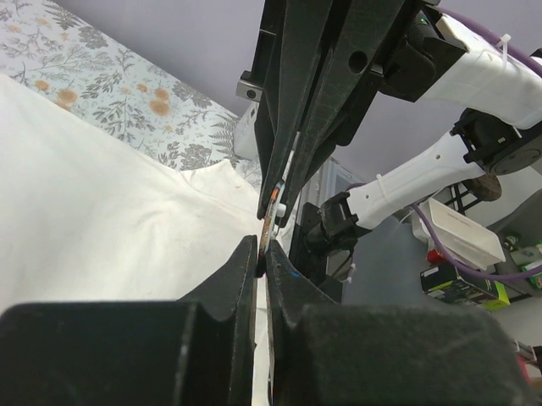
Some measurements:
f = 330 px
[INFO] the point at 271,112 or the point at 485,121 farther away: the point at 485,121
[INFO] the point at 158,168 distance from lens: 57.9 cm
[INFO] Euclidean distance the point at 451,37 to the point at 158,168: 46.5 cm
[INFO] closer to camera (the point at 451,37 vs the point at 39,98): the point at 451,37
